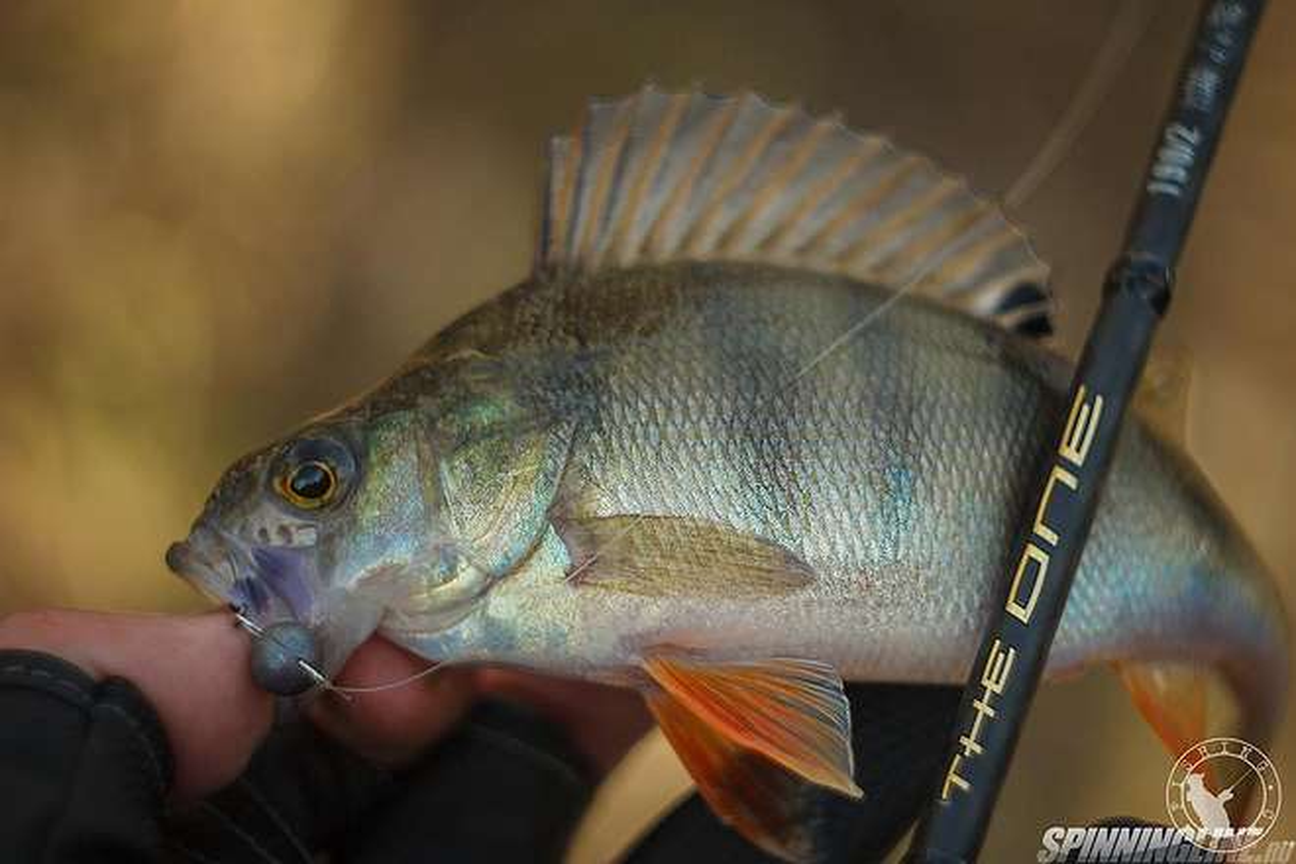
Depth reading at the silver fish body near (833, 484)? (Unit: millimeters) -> From the look of it, the silver fish body near (833, 484) is 241 millimeters from the camera.
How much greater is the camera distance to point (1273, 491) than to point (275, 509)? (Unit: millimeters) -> Taking point (275, 509) as the reference, point (1273, 491) is farther away by 95 millimeters.
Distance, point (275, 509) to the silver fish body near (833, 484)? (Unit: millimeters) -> The vector from point (275, 509) to the silver fish body near (833, 484) has a length of 74 millimeters.
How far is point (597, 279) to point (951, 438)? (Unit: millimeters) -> Point (597, 279) and point (951, 438) are 53 millimeters apart.
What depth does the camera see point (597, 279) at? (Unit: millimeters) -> From the look of it, point (597, 279) is 251 millimeters from the camera.
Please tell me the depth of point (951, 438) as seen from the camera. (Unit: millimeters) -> From where the picture was taken, point (951, 438) is about 245 millimeters away.
